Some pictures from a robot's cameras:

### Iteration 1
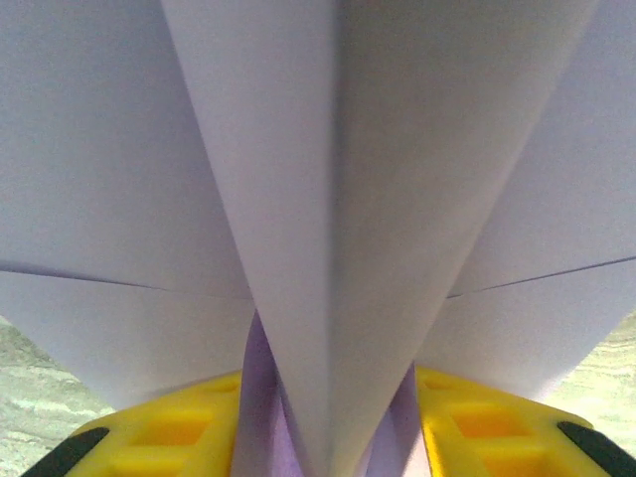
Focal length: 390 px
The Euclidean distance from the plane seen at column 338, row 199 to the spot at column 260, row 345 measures 0.038 metres.
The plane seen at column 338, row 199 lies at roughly 0.059 metres from the camera.
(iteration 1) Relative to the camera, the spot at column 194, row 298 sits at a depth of 0.083 metres.
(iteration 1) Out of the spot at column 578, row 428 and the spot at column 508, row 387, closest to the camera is the spot at column 578, row 428.

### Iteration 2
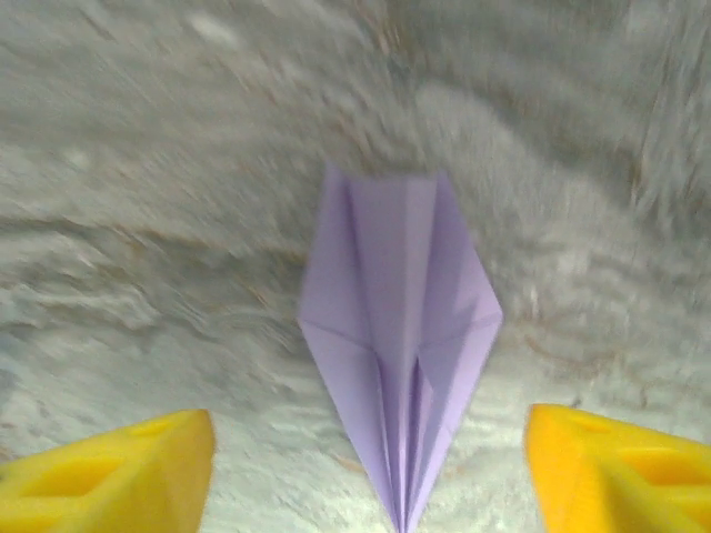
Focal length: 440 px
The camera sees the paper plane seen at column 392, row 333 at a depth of 0.253 metres.
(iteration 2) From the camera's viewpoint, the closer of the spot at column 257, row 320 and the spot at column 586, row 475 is the spot at column 586, row 475.
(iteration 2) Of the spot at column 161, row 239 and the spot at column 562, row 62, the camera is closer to the spot at column 161, row 239.
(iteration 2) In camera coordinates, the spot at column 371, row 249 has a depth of 0.260 metres.
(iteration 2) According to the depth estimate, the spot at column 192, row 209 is 0.252 metres from the camera.
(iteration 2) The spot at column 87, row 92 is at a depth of 0.254 metres.
